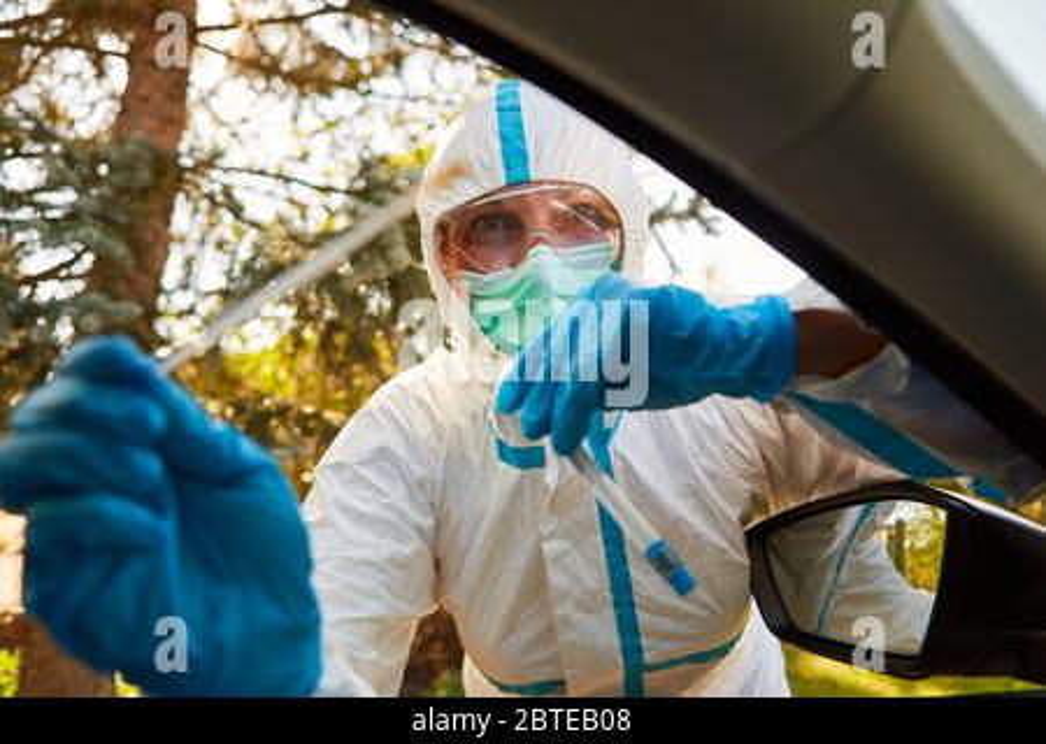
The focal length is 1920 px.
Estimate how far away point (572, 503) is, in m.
1.60
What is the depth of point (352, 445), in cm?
160.8
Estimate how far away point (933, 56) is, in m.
1.11
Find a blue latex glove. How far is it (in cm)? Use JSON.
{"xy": [668, 363], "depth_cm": 136.0}
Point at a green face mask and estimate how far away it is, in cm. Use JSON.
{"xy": [533, 291], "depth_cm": 155.7}
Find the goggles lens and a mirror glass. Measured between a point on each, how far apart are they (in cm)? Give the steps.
Goggles lens: pixel (524, 226), depth ≈ 163.2 cm
Mirror glass: pixel (861, 573), depth ≈ 158.5 cm
Difference across the image ≈ 40.2 cm
Depth difference = 163.2 - 158.5 = 4.7 cm
Distance = √(difference across the image² + depth difference²) = √(40.2² + 4.7²) = 40.5 cm
